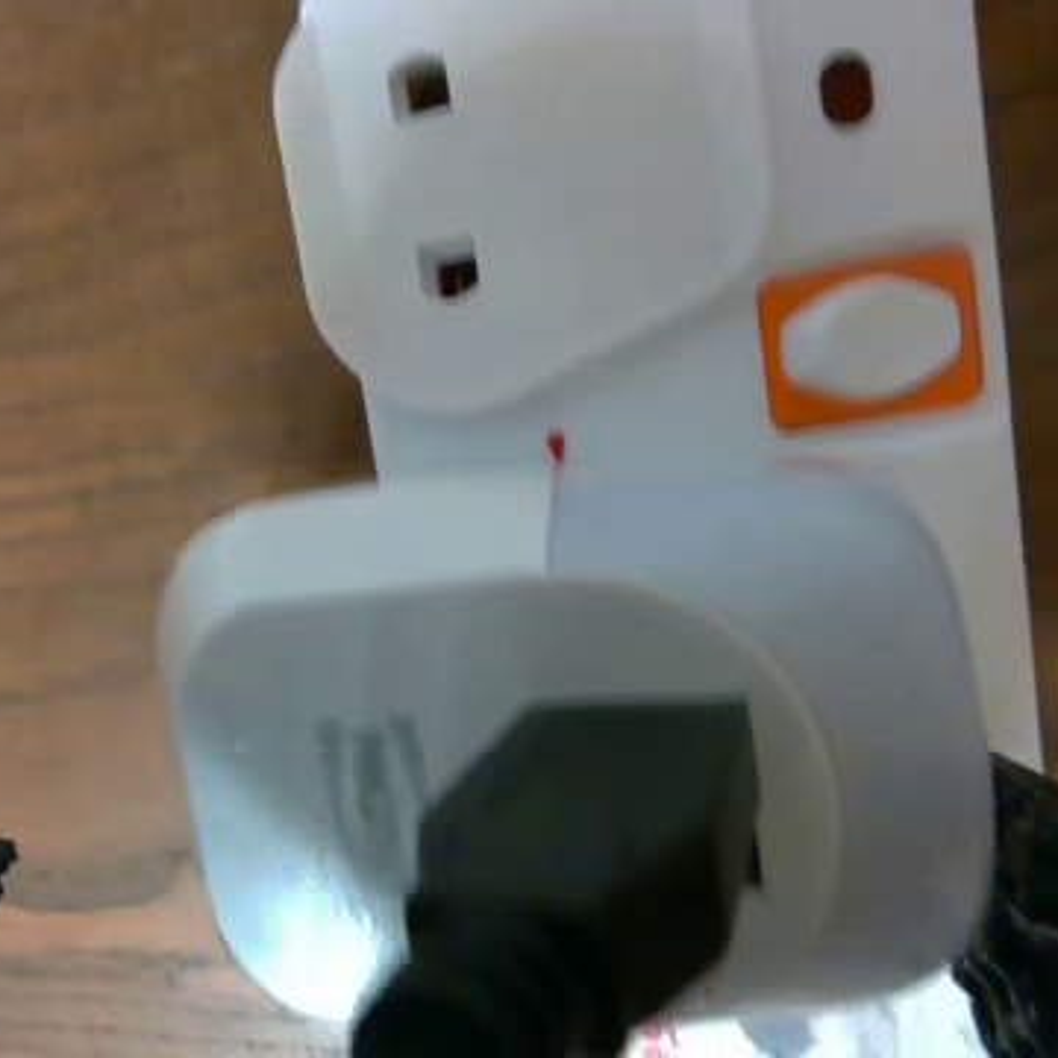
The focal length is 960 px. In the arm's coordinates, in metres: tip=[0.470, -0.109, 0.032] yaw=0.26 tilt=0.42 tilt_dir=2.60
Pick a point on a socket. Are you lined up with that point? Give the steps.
Socket: at (897, 177)
Spot straight below the gripper: (411, 874)
Offset right in the picture ≈ 0.042 m
Offset up in the picture ≈ 0.068 m
Picture right, in the arm's axes = (cos(yaw), sin(yaw)) = (cos(0.26), sin(0.26)) = (0.966, 0.257)
Picture up, in the arm's axes = (-sin(yaw), cos(yaw)) = (-0.257, 0.966)
Move = offset right * picture right + offset up * picture up = 0.042 * (0.966, 0.257) + 0.068 * (-0.257, 0.966) = (0.023, 0.076) m
Target = tip + move = (0.470, -0.109) + (0.023, 0.076) = (0.493, -0.033) m
Distance to move = sqrt(0.023^2 + 0.076^2) = 0.079 m
Lined up (within 0.02 m)? 0.079 >= 0.02, so no
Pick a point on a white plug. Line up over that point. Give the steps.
White plug: at (568, 677)
Spot straight below the gripper: (411, 874)
Offset right in the picture ≈ 0.017 m
Offset up in the picture ≈ 0.028 m
Picture right, in the arm's axes = (cos(yaw), sin(yaw)) = (cos(0.26), sin(0.26)) = (0.966, 0.257)
Picture up, in the arm's axes = (-sin(yaw), cos(yaw)) = (-0.257, 0.966)
Move = offset right * picture right + offset up * picture up = 0.017 * (0.966, 0.257) + 0.028 * (-0.257, 0.966) = (0.009, 0.031) m
Target = tip + move = (0.470, -0.109) + (0.009, 0.031) = (0.479, -0.078) m
Distance to move = sqrt(0.009^2 + 0.031^2) = 0.032 m
Already lined up (within 0.02 m)? 0.032 >= 0.02, so no
